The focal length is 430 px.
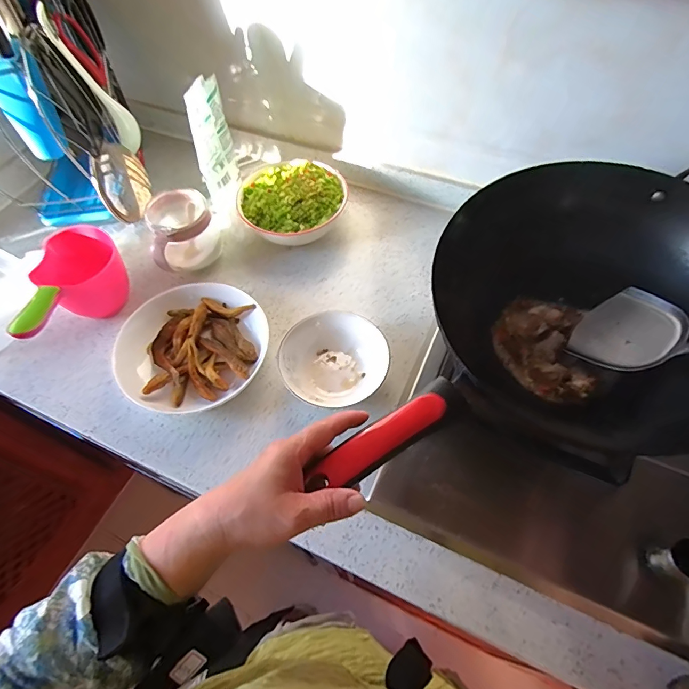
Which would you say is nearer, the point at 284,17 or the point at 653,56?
the point at 653,56

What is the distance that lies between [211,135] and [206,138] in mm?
12

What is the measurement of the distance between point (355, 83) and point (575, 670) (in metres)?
0.764

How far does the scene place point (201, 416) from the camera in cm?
53.7

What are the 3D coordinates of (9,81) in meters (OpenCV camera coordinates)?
(-0.413, -0.324, 0.524)

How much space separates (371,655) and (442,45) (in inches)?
27.15

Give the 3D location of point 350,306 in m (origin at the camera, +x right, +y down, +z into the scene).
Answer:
(0.009, -0.055, 0.626)

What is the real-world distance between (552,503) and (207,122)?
2.702 feet

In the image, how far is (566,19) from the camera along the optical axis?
0.467 meters

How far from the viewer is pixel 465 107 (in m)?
0.599

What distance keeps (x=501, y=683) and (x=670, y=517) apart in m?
0.760

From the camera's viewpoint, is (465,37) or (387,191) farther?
(387,191)

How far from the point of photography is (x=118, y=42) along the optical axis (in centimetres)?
73.5

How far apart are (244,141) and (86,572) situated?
746 mm

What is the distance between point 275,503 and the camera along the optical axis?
278mm

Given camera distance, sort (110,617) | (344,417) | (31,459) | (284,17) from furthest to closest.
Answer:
(31,459)
(284,17)
(344,417)
(110,617)

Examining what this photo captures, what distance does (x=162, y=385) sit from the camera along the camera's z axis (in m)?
0.537

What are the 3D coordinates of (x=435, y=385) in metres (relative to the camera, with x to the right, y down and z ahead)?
(0.081, 0.037, 0.377)

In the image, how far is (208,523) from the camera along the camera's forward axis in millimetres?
273

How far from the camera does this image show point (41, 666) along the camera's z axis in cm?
24.6

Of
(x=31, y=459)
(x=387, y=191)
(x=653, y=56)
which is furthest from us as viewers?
(x=31, y=459)

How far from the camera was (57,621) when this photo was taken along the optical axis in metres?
0.258
